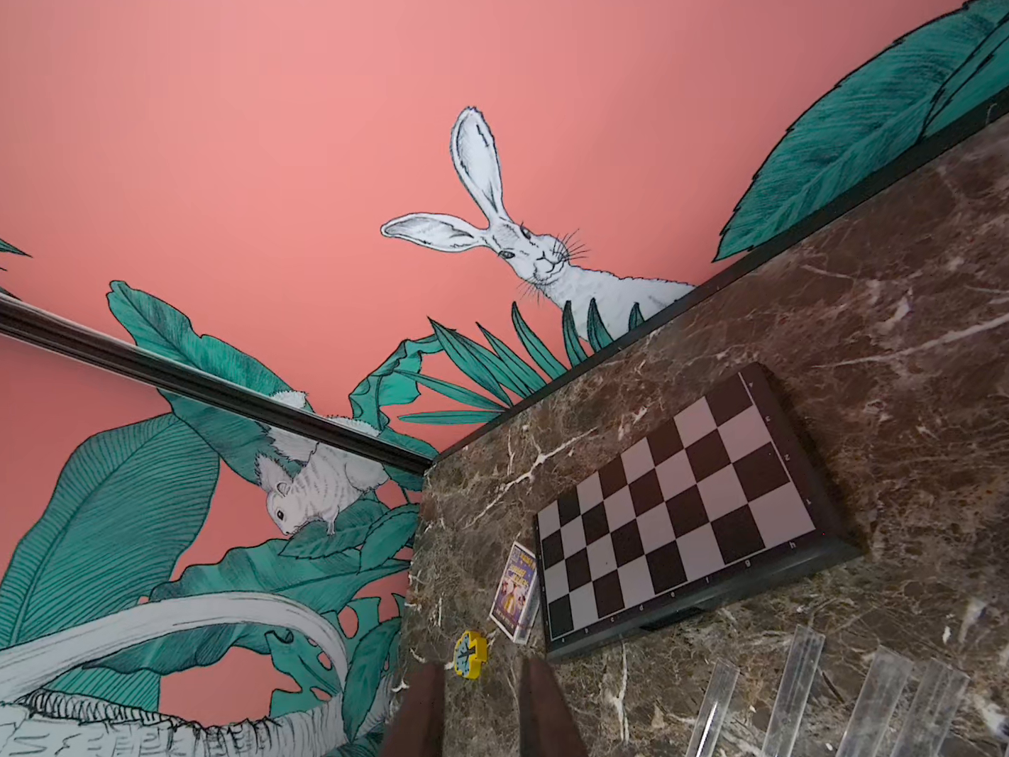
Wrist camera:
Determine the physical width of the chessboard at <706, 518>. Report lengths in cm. approx. 14.3cm
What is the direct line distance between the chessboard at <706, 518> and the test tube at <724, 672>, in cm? approx. 10.1cm
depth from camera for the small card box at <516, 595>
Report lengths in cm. approx. 54.4cm
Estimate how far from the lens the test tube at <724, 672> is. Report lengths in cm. approx. 34.4cm
